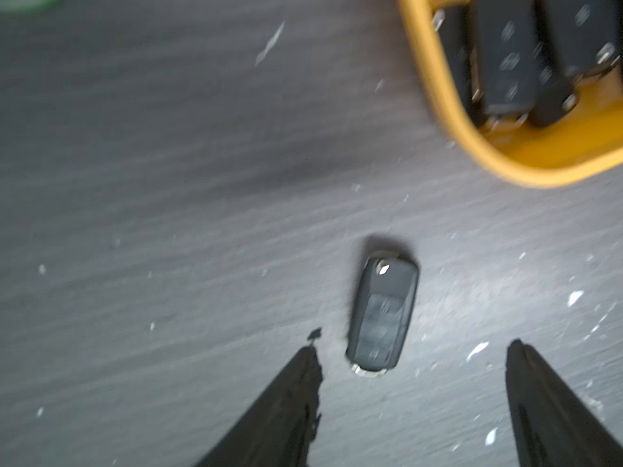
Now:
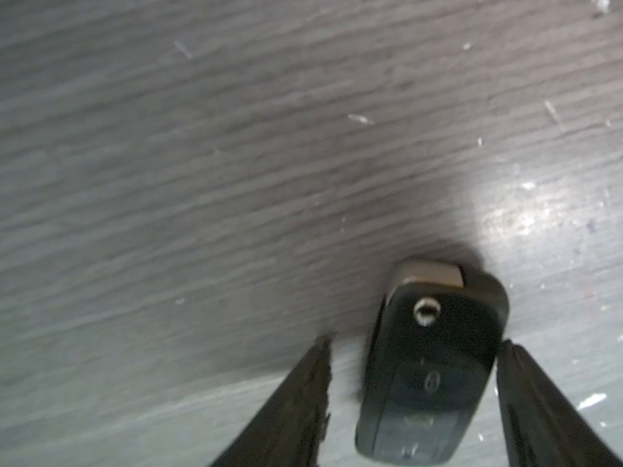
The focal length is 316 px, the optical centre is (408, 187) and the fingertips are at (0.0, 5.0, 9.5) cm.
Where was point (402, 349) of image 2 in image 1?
[371, 288]
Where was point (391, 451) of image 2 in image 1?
[363, 356]
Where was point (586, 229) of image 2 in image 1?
[458, 240]
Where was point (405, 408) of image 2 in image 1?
[372, 322]
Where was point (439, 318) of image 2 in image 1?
[388, 270]
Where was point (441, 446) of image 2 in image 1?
[390, 351]
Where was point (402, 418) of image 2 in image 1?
[371, 329]
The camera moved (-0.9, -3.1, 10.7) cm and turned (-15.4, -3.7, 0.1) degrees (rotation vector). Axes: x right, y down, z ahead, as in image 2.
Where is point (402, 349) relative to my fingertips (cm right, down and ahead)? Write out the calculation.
Match in image 1: (371, 288)
Lens distortion: small
With the camera's turn undone = (371, 288) rotated by (15.4, 3.7, -0.1) degrees = (393, 200)
Disparity in y = 200 - 349 = -149 px
Pixels from centre = 200 - 187 = 13 px
Depth = (focal length * move down - pixels from centre * move ahead) / disparity = (316 * (-3.1) - 13 * 10.7) / (-149) = (-979.6 - 139.1) / (-149) = -1118.7 / (-149) = 7.5 cm
Right of the camera: about -0.1 cm
Down from the camera: about 3.6 cm
Offset = (right, down, depth) - fingertips = (-0.1, 3.6, 7.5) - (0.0, 5.0, 9.5) = (-0.1, -1.4, -2.0) cm
Is that point where the fingertips would close? no
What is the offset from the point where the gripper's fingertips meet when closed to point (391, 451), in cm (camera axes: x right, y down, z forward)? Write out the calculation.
Match in image 1: (363, 356)
Lens distortion: small
With the camera's turn undone = (363, 356) rotated by (15.4, 3.7, -0.1) degrees = (387, 258)
Disparity in y = 258 - 451 = -193 px
Pixels from centre = 258 - 187 = 71 px
Depth = (focal length * move down - pixels from centre * move ahead) / disparity = (316 * (-3.1) - 71 * 10.7) / (-193) = (-979.6 - 759.7) / (-193) = -1739.3 / (-193) = 9.0 cm
Right of the camera: about -0.5 cm
Down from the camera: about 7.1 cm
Offset = (right, down, depth) - fingertips = (-0.5, 7.1, 9.0) - (0.0, 5.0, 9.5) = (-0.5, 2.1, -0.5) cm
Is that point where the fingertips would close? maybe
